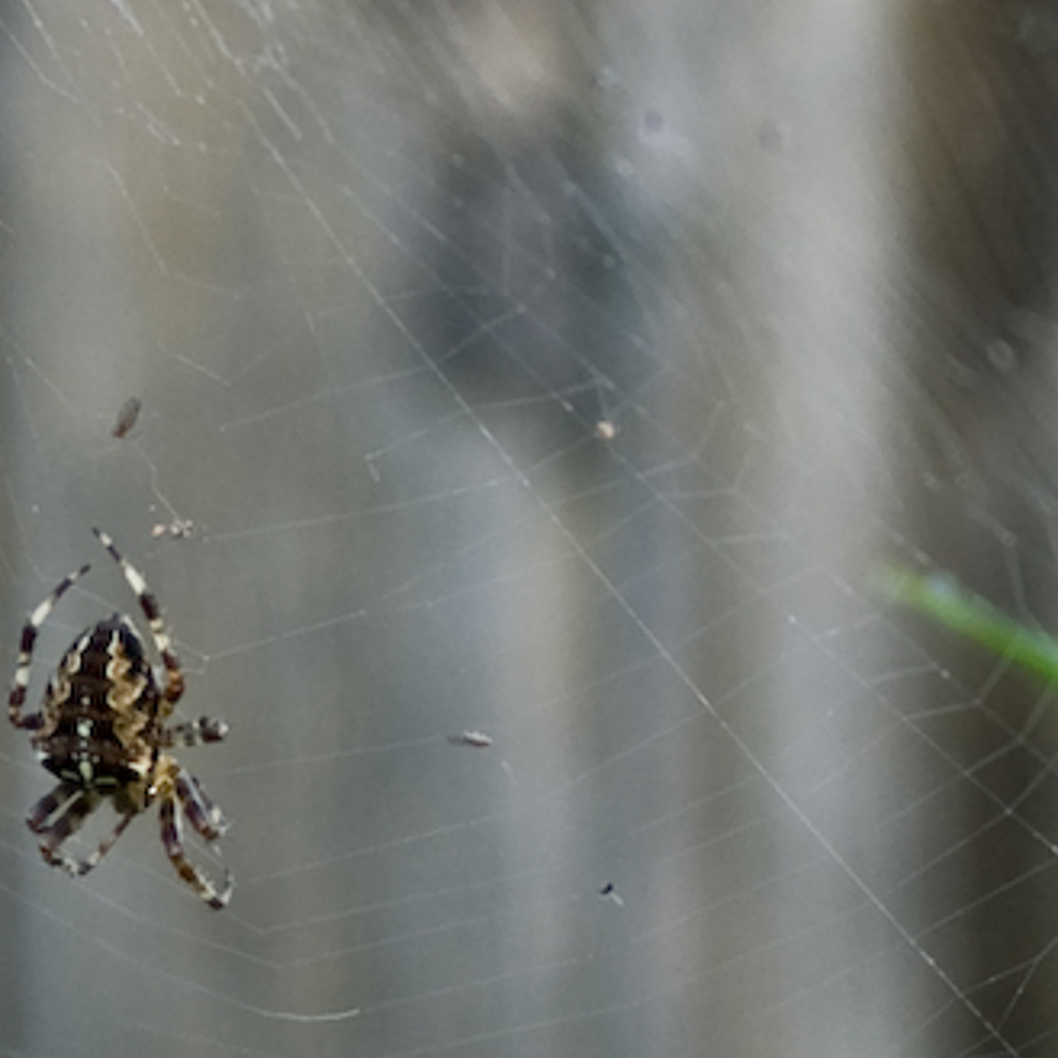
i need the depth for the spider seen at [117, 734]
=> About 20.2 cm
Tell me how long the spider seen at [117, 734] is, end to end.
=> About 2.5 cm
